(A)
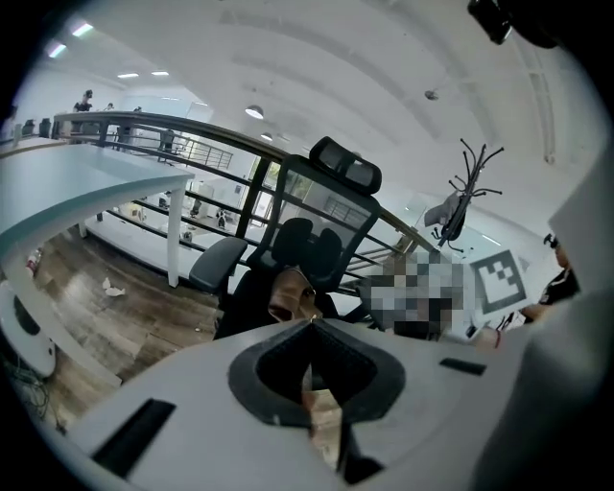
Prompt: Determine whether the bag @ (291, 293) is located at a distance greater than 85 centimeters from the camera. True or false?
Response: false

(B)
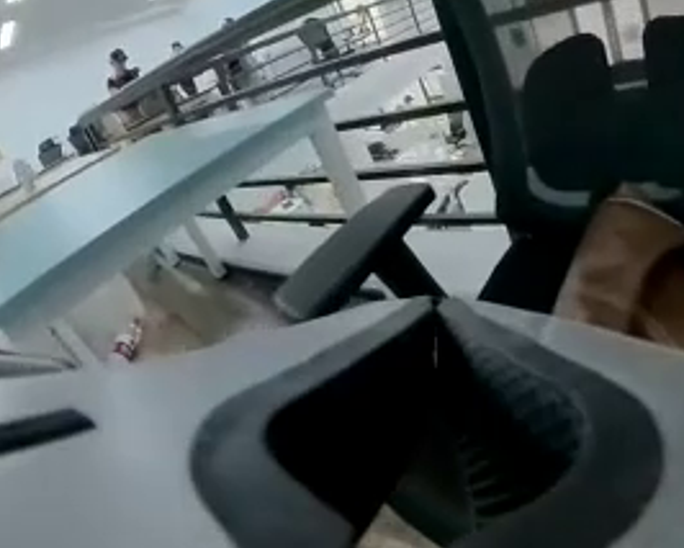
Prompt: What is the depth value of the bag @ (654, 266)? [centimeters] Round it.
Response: I'd estimate 36 centimeters.

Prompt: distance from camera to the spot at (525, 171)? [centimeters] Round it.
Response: Looks like 52 centimeters.

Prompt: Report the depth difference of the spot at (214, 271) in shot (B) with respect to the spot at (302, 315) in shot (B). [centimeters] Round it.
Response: Estimated 158 centimeters.

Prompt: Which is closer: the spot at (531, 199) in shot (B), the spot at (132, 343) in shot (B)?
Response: It's the spot at (531, 199) in shot (B).

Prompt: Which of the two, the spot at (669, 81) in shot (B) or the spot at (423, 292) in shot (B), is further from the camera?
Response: Looks like the spot at (423, 292) in shot (B).

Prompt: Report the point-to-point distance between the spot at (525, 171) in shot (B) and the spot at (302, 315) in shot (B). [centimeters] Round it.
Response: 38 centimeters or so.

